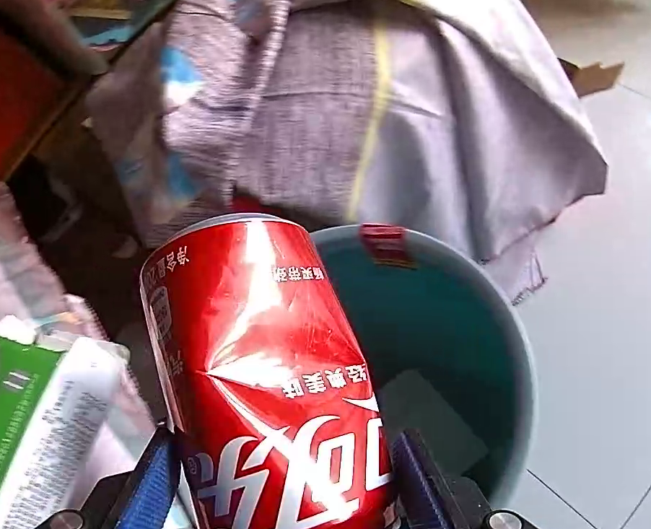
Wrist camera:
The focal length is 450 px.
Locate a can and estimate the distance from the camera (cm). 271,410, 9.6 cm
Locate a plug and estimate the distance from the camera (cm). I don't see the plug anywhere in the frame.
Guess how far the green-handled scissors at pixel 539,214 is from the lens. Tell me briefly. I don't see any green-handled scissors in this image.
Point to the bin. 504,360
